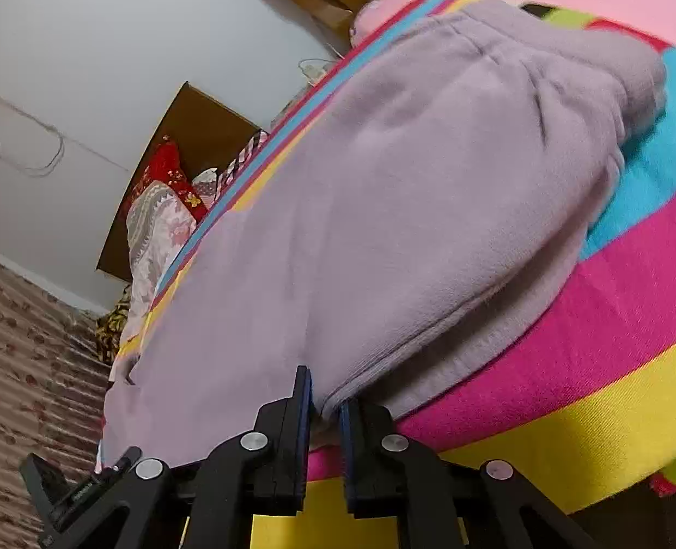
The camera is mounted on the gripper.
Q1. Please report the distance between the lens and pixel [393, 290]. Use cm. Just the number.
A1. 11.1

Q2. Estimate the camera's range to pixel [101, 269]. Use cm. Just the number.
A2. 200.6

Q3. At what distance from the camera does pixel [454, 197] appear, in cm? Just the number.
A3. 11.2

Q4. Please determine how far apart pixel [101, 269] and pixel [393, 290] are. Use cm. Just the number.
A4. 256.6

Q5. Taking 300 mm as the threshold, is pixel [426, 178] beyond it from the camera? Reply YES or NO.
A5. NO

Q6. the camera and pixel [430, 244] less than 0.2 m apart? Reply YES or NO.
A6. YES

